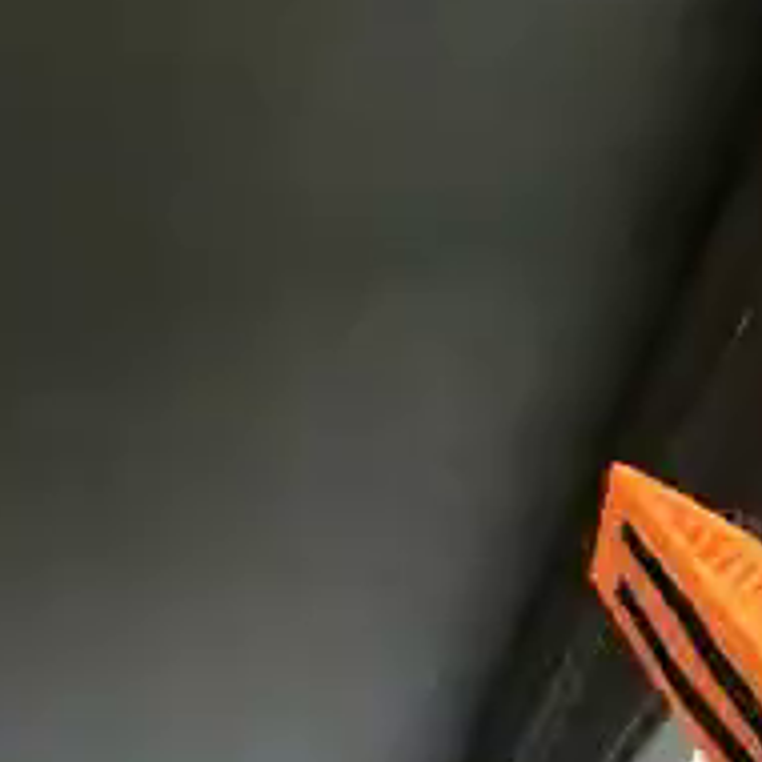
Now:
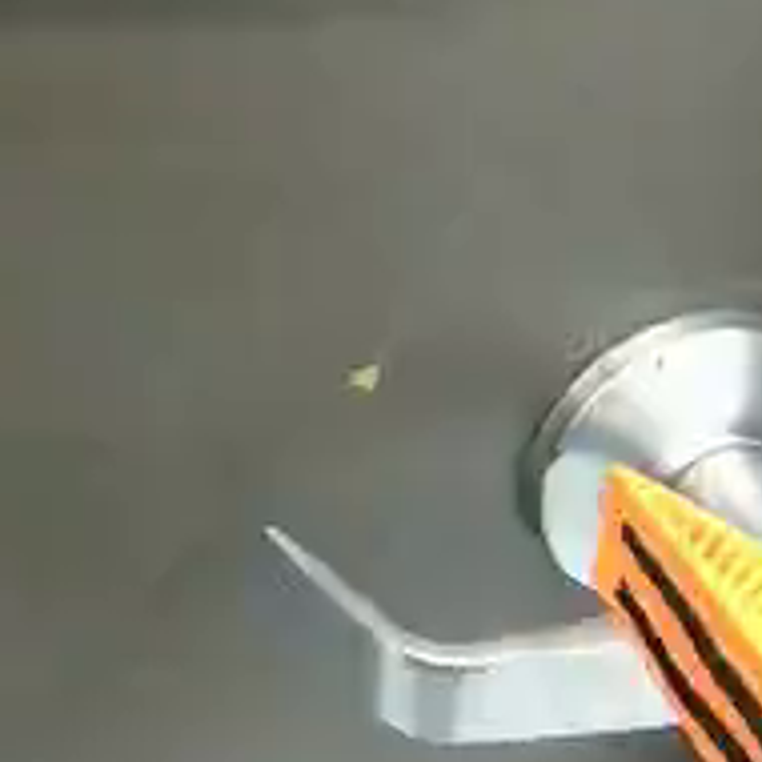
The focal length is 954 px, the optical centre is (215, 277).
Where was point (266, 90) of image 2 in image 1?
out of view
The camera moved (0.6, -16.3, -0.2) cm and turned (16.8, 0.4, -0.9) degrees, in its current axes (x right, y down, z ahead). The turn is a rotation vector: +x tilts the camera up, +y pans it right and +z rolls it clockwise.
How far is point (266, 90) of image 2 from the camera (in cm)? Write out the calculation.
In image 1: out of view, so can't triangulate
Depth ~ 20.4 cm
